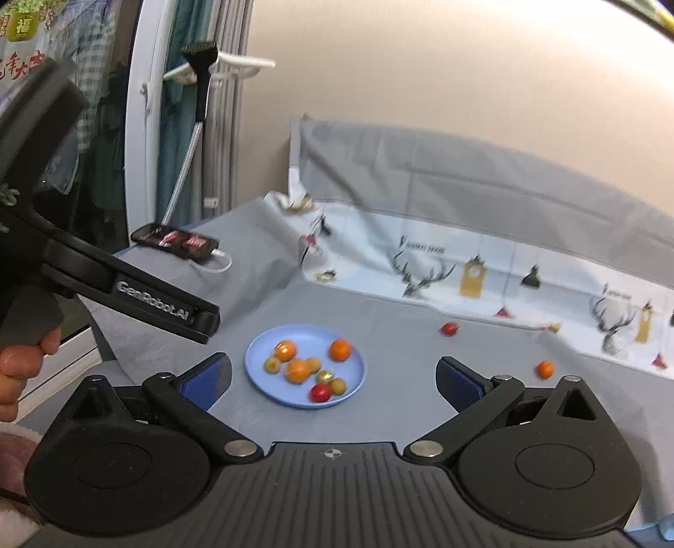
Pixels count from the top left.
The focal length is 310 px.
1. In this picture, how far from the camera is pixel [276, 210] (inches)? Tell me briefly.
Close to 26.8 inches.
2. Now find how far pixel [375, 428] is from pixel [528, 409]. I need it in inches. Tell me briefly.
Best guess: 15.2 inches.
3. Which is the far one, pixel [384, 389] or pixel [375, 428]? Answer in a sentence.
Pixel [384, 389] is further.
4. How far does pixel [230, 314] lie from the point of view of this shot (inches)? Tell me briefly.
21.5 inches or so.
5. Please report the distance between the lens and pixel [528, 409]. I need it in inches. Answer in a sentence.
The camera is 3.0 inches from pixel [528, 409].
